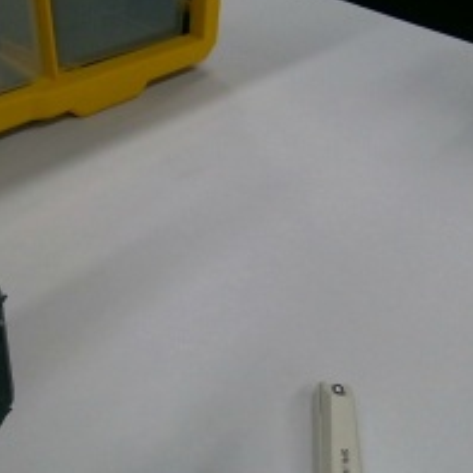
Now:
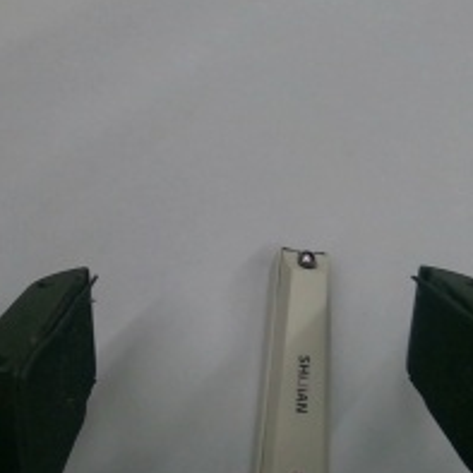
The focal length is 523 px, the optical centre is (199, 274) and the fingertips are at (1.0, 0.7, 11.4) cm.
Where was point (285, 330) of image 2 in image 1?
[328, 438]
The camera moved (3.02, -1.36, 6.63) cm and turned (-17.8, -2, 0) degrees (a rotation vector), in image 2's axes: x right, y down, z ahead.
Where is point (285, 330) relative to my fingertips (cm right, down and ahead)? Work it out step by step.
Match in image 1: (328, 438)
Lens distortion: small
With the camera's turn undone = (328, 438) rotated by (17.8, 2, 0) degrees = (341, 271)
Shift in y = 271 − 330 = -59 px
Pixels from centre = 271 − 274 = -3 px
Depth = (focal length × move down − pixels from centre × move ahead) ÷ shift = (523 × (-1.36) − (-3) × 6.63) ÷ (-59) = (-711.28 − (-19.89)) ÷ (-59) = -691.39 ÷ (-59) = 11.7 cm
Right of the camera = (x − centre x) × depth ÷ focal length = (285 − 199) × 11.7 ÷ 523 = 1.9 cm
Down from the camera = (y − centre y) × depth ÷ focal length = (330 − 274) × 11.7 ÷ 523 = 1.3 cm
Offset = (right, down, depth) − fingertips = (1.9, 1.3, 11.7) − (1.0, 0.7, 11.4) = (0.9, 0.6, 0.3) cm
Between the fingers? yes
